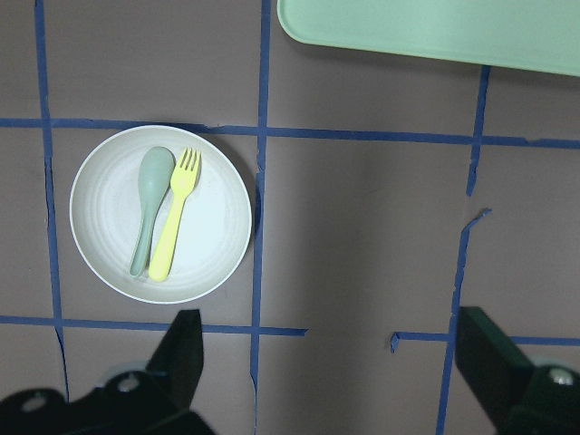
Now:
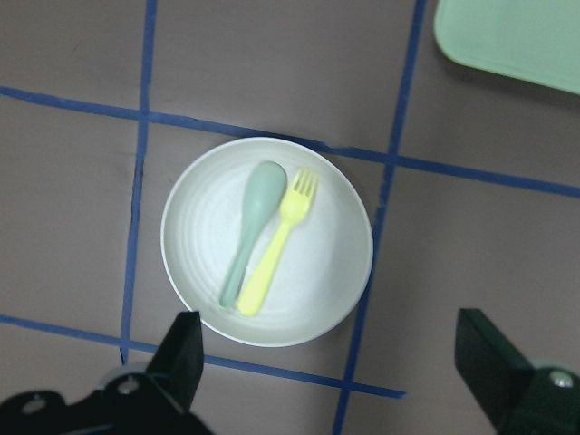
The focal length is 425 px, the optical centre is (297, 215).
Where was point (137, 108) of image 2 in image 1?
[39, 117]
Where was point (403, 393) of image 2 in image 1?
[306, 330]
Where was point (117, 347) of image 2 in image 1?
[52, 327]
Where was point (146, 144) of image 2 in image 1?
[51, 145]
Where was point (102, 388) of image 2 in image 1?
on the gripper
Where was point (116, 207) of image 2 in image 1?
[34, 204]
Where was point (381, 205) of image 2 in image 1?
[260, 170]
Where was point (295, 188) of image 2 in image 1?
[181, 166]
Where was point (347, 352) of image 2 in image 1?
[252, 303]
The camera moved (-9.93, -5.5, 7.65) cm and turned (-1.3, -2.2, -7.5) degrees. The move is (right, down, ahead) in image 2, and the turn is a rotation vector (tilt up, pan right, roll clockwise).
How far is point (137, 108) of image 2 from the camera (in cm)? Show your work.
Same point in image 1: (39, 117)
Lens distortion: small
Without the rotation = (39, 117) rotated by (1.3, 2.2, 7.5) degrees = (74, 78)
Parallax in x = 74 - 137 = -63 px
Pixels from centre = 74 - 297 = -223 px
Depth = (focal length * move right - pixels from centre * move ahead) / parallax = (425 * (-9.93) - (-223) * 7.65) / (-63) = (-4220.25 - (-1705.95)) / (-63) = -2514.3 / (-63) = 39.9 cm
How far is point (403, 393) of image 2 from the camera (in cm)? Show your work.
Same point in image 1: (306, 330)
Lens distortion: small
Without the rotation = (306, 330) rotated by (1.3, 2.2, 7.5) degrees = (308, 321)
Parallax in x = 308 - 403 = -95 px
Pixels from centre = 308 - 297 = 11 px
Depth = (focal length * move right - pixels from centre * move ahead) / parallax = (425 * (-9.93) - 11 * 7.65) / (-95) = (-4220.25 - 84.15) / (-95) = -4304.4 / (-95) = 45.3 cm
